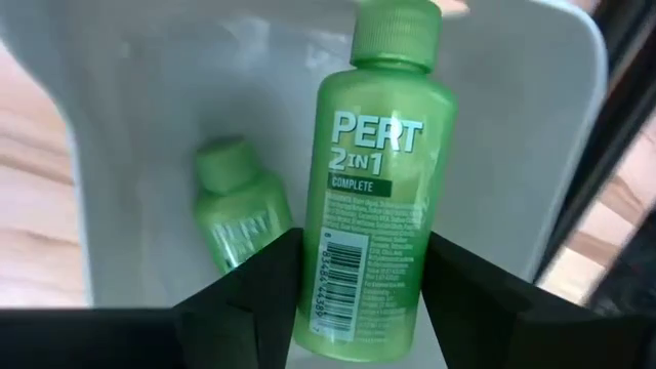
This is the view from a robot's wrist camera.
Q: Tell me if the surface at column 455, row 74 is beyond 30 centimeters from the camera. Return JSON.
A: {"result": false}
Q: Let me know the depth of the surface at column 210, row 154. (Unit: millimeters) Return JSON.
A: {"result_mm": 130}
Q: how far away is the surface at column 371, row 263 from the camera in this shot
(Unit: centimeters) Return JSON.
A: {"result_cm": 8.1}
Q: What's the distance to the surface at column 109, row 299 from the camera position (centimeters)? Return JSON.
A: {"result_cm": 14.6}
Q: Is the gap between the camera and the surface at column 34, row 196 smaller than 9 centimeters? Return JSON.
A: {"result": false}
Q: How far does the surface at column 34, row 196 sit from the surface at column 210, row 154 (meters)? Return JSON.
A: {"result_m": 0.067}
